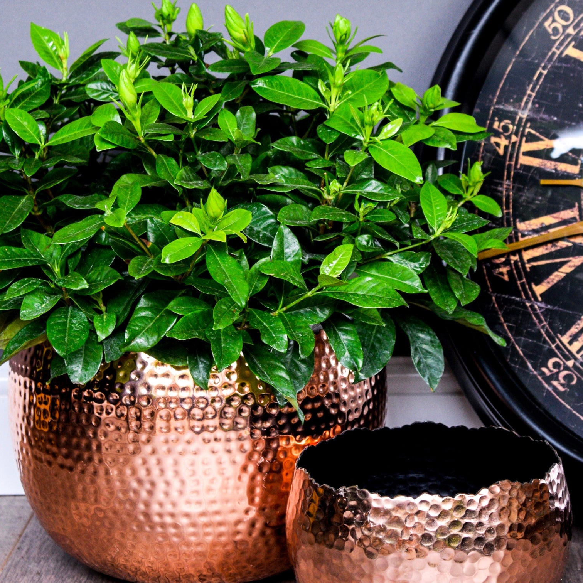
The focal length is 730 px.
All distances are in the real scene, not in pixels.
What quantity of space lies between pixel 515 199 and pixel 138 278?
62 centimetres

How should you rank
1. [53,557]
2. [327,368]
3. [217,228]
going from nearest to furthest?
1. [217,228]
2. [327,368]
3. [53,557]

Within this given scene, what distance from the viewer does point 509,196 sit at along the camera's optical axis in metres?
1.11

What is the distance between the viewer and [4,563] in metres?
1.05

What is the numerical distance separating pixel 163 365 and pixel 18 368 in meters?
0.22

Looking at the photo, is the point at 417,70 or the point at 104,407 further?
the point at 417,70

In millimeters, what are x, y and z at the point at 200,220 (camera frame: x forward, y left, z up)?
(739, 91, 71)

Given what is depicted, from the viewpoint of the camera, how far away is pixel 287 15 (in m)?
1.18

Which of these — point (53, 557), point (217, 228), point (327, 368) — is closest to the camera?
point (217, 228)

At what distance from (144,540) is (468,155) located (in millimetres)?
708

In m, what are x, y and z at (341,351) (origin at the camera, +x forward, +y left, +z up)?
(0.82, -0.06, -0.07)

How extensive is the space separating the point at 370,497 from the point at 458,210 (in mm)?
383

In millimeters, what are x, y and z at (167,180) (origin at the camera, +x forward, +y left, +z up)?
(784, 130, 118)

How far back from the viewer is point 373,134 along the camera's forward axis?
101 cm

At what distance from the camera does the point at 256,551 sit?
35.0 inches

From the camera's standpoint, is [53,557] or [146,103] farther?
[53,557]

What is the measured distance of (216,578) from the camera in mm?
904

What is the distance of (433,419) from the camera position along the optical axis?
4.03ft

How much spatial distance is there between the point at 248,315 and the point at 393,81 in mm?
580

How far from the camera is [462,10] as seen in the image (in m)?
1.17

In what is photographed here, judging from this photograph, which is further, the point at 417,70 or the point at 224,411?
the point at 417,70

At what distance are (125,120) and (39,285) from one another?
0.22 m

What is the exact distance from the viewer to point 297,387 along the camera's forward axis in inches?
32.7
